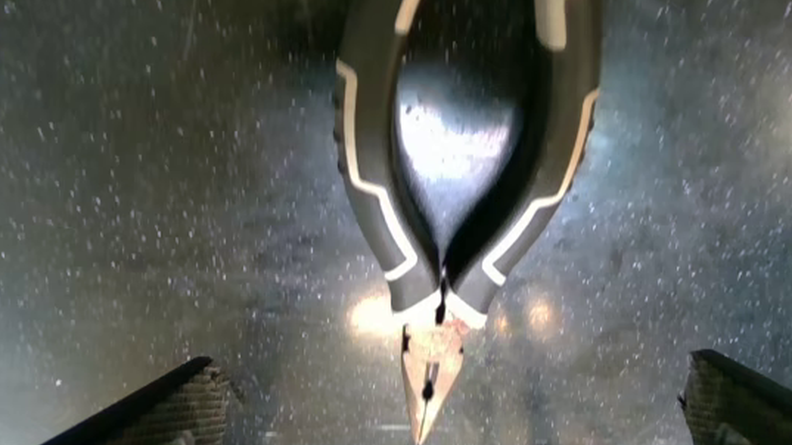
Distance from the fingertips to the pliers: 2 inches.
